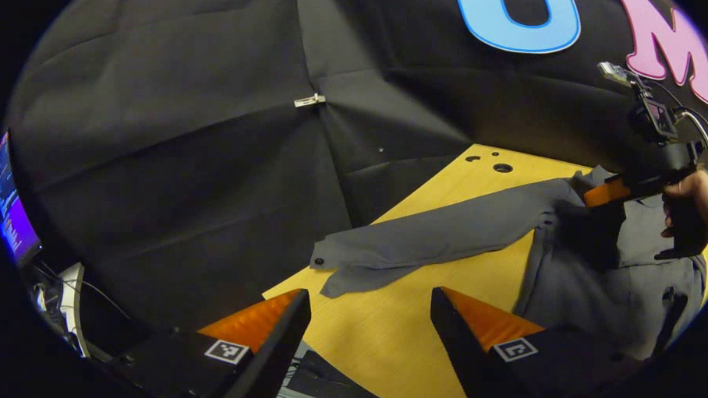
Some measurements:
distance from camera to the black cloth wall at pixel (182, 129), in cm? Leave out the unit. 52.8
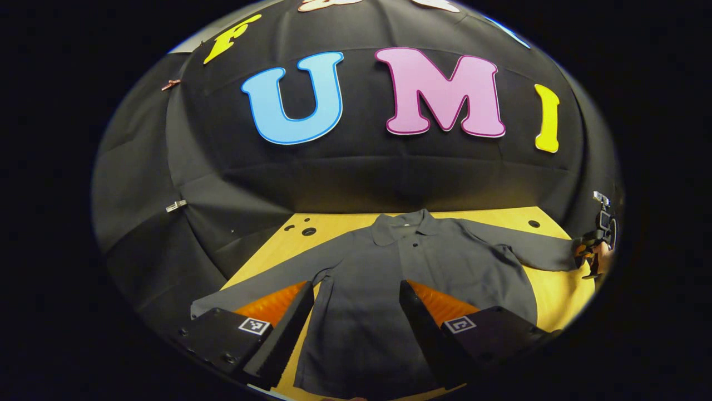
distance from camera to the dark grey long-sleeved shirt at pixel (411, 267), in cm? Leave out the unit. 39.6
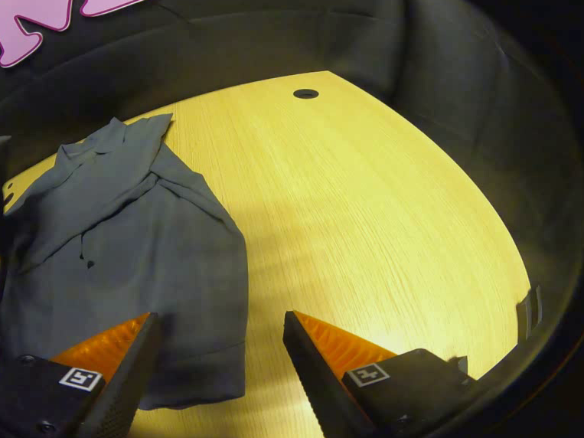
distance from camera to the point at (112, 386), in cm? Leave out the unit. 5.1
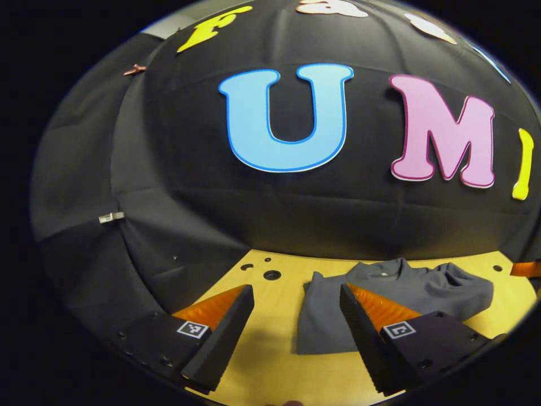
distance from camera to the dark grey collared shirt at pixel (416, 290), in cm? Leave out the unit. 29.2
